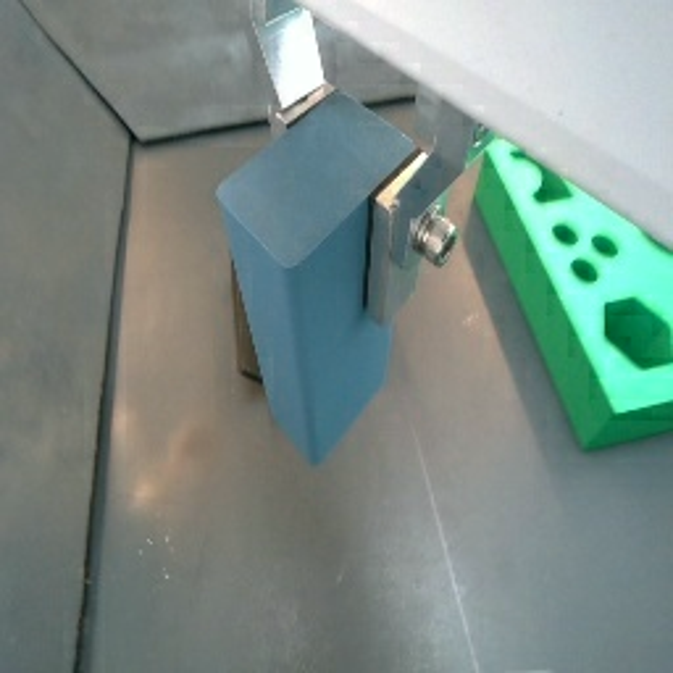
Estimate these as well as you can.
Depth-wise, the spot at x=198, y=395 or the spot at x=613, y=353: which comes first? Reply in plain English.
The nearer one is the spot at x=613, y=353.
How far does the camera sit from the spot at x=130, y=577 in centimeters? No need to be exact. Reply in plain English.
Approximately 29 cm.
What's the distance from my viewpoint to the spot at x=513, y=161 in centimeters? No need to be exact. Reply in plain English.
Roughly 39 cm from the viewpoint.
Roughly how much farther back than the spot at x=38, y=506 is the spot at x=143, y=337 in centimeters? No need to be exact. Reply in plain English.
10 cm, approximately.
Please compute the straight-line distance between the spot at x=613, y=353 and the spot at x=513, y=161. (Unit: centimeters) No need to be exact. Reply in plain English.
17 cm or so.
